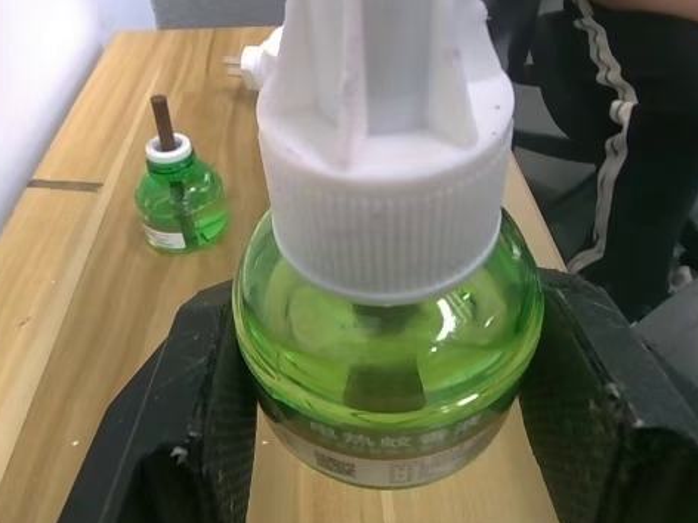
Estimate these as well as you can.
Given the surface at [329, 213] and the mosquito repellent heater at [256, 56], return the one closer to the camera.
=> surface at [329, 213]
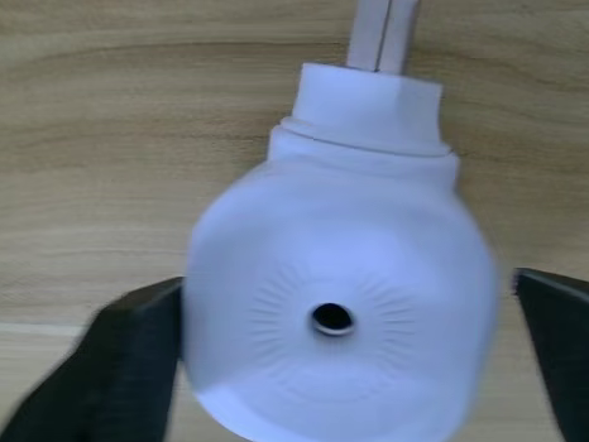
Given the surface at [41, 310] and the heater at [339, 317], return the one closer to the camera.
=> heater at [339, 317]
